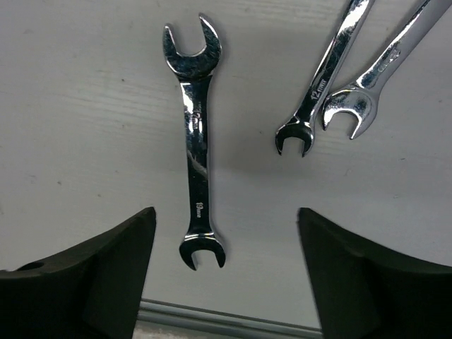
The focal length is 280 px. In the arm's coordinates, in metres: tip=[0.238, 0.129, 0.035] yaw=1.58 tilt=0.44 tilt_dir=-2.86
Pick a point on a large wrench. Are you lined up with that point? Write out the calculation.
Large wrench: at (194, 141)
Going straight down, the gripper lands at: (235, 176)
Offset right in the image ≈ -0.026 m
Offset up in the image ≈ 0.026 m
Image right, in the arm's axes = (cos(yaw), sin(yaw)) = (cos(1.58), sin(1.58)) = (-0.009, 1.000)
Image up, in the arm's axes = (-sin(yaw), cos(yaw)) = (-1.000, -0.009)
Move = offset right × image right + offset up × image up = -0.026 × (-0.009, 1.000) + 0.026 × (-1.000, -0.009) = (-0.026, -0.026) m
Target = tip + move = (0.238, 0.129) + (-0.026, -0.026) = (0.212, 0.103) m
Distance to move = √((-0.026)² + (-0.026)²) = 0.037 m
Lined up (within 0.02 m)? 0.037 ≥ 0.02, so no
